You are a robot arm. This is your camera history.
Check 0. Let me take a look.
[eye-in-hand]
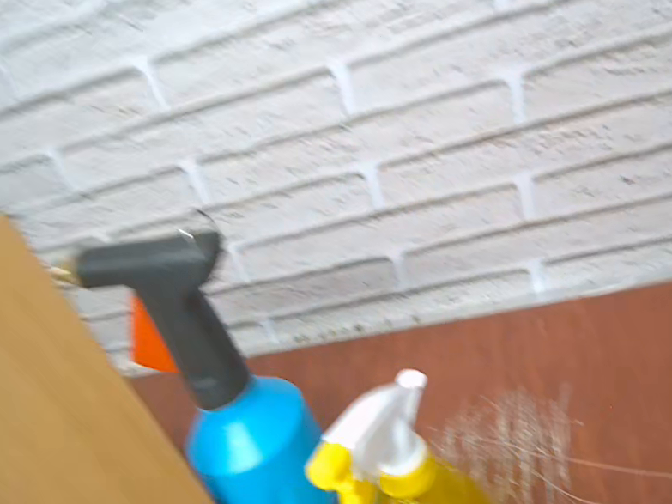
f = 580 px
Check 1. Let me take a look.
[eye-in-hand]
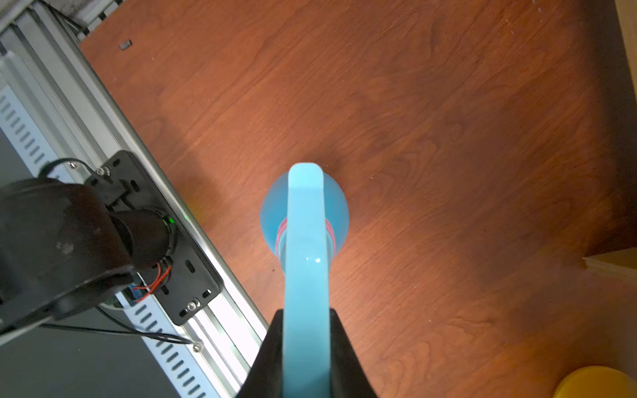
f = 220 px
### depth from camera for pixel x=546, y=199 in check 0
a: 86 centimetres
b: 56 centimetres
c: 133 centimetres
b

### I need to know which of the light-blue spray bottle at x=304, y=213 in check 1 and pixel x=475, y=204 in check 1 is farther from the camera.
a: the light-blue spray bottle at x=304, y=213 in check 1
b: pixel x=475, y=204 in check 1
b

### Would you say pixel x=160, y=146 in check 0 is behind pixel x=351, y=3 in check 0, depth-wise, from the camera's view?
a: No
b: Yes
b

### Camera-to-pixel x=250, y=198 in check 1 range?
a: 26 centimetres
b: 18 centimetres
a

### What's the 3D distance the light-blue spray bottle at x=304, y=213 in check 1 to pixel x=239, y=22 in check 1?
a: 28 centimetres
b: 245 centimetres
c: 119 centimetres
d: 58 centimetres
a

